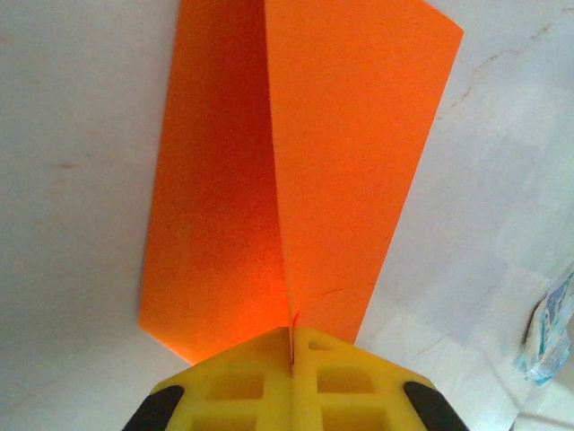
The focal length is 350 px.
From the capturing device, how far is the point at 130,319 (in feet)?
0.289

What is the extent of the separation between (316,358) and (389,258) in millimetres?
89

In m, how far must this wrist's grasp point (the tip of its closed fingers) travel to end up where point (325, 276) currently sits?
0.037

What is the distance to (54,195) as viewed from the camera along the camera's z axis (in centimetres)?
6.8

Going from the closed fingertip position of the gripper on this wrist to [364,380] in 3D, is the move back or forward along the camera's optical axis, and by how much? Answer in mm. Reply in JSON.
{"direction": "back", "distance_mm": 24}

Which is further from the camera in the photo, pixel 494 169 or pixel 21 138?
pixel 494 169

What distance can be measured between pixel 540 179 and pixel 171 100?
0.250 metres

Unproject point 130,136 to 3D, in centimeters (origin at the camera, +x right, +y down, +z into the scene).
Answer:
(-3.3, -1.6, 7.3)

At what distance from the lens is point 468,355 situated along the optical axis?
27.8 centimetres

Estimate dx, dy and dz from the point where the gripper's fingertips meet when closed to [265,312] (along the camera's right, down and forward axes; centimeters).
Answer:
(-0.9, -0.4, 1.9)

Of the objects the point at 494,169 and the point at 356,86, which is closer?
the point at 356,86

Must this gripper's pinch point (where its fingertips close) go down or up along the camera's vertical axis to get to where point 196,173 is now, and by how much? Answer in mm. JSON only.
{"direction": "up", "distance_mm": 44}

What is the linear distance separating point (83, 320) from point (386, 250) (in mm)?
110

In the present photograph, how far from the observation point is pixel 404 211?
0.477ft

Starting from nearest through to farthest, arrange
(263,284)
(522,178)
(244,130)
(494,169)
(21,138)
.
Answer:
1. (21,138)
2. (244,130)
3. (263,284)
4. (494,169)
5. (522,178)

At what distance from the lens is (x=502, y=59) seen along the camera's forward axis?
0.150 metres

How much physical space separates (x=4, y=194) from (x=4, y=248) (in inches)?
0.43

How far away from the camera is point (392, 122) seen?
0.385ft

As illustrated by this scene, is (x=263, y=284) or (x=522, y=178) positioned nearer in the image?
(x=263, y=284)

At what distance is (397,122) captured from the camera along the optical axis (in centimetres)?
11.9

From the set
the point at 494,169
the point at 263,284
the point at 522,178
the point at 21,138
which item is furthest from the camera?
the point at 522,178

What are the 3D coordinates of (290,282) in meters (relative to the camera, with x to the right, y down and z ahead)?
(0.001, 0.022, 0.115)

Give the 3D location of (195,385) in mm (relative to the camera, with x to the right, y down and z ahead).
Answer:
(-16, 31, 63)

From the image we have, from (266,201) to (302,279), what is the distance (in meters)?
0.035

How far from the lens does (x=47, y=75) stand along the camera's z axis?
0.061 meters

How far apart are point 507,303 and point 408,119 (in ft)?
0.804

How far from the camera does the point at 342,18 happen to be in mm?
91
